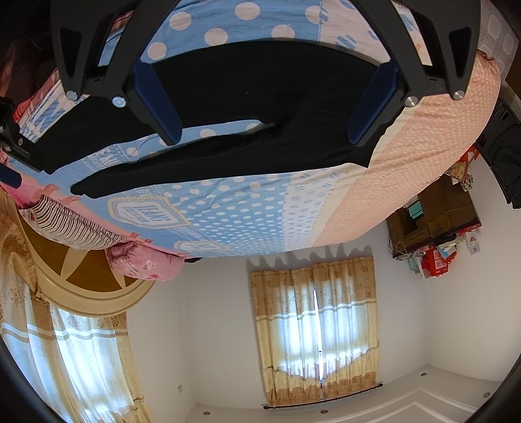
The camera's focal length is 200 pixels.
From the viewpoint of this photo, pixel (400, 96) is 61 millimetres away.
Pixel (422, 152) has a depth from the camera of 408 millimetres.
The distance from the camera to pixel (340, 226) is 1044 millimetres.
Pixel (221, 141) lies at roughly 365 millimetres from the camera.
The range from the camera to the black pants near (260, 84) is 260 millimetres.
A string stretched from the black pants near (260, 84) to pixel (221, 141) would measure 144 millimetres.
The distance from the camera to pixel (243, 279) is 2255 millimetres.
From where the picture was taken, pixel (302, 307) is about 2036 millimetres away.
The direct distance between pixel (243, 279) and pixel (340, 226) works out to 1602 millimetres.
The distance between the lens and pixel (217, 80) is 247 millimetres.
